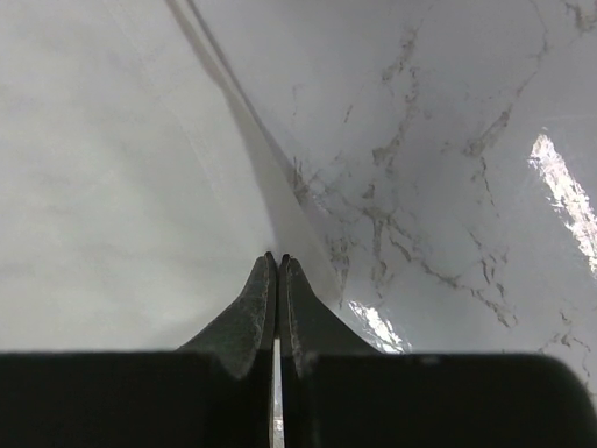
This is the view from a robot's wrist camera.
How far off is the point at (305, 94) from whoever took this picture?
About 14.4 centimeters.

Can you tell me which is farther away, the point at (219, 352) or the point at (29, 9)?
The point at (29, 9).

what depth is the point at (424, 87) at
About 13.2 centimeters.

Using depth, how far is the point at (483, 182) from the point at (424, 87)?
About 3.2 centimeters.

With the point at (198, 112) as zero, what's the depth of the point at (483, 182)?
About -2.6 centimeters.

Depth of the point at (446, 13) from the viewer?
About 12.5 centimeters.

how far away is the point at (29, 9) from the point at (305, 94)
About 12.1 centimeters.

